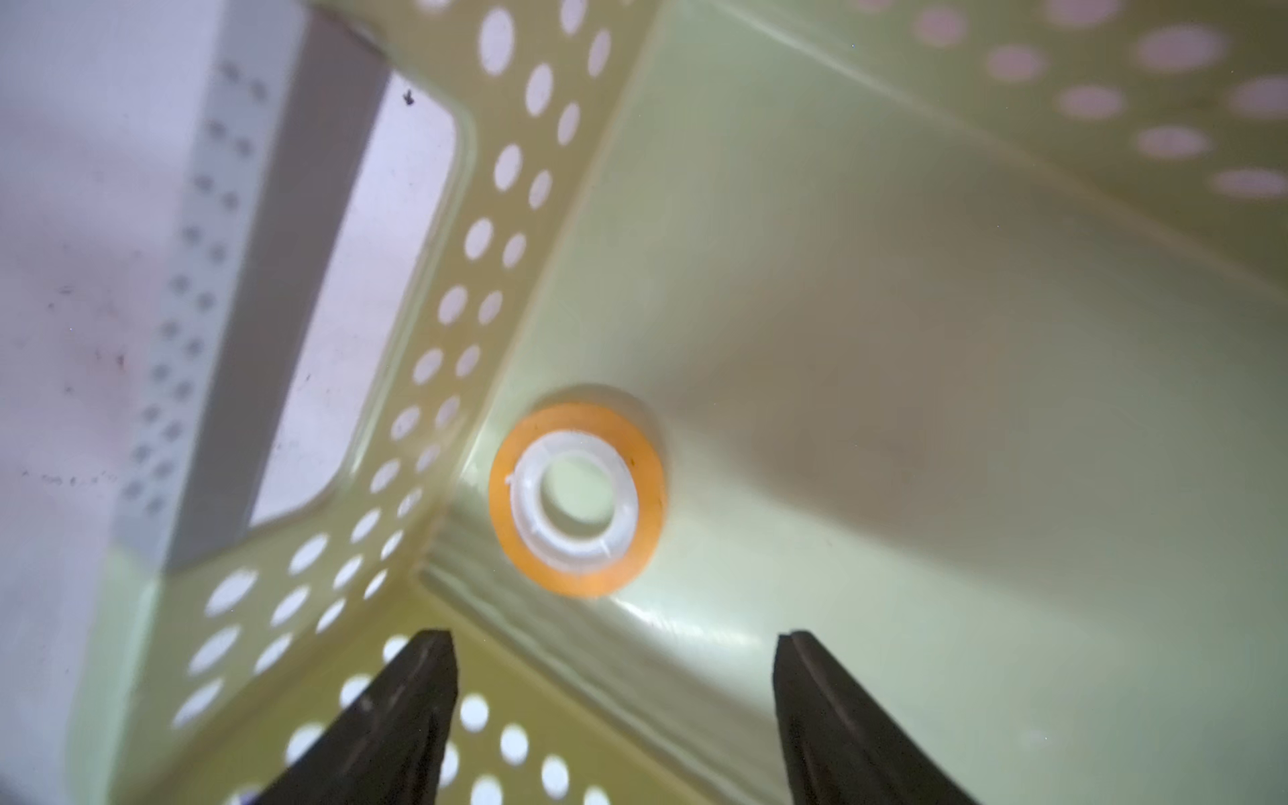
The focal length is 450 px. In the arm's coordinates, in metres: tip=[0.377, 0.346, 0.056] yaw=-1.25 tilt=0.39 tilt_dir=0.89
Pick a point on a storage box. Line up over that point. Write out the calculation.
Storage box: at (905, 278)
Where the gripper would land: (659, 558)
Error right in the picture ≈ 0.060 m
Error up in the picture ≈ 0.077 m
Picture right, in the arm's axes = (cos(yaw), sin(yaw)) = (cos(-1.25), sin(-1.25)) = (0.315, -0.949)
Picture up, in the arm's axes = (-sin(yaw), cos(yaw)) = (0.949, 0.315)
Move = error right × picture right + error up × picture up = 0.060 × (0.315, -0.949) + 0.077 × (0.949, 0.315) = (0.092, -0.033) m
Goal = tip + move = (0.377, 0.346) + (0.092, -0.033) = (0.469, 0.313) m
Distance to move = √(0.092² + (-0.033)²) = 0.098 m
Lined up already (within 0.02 m)? 0.098 ≥ 0.02, so no
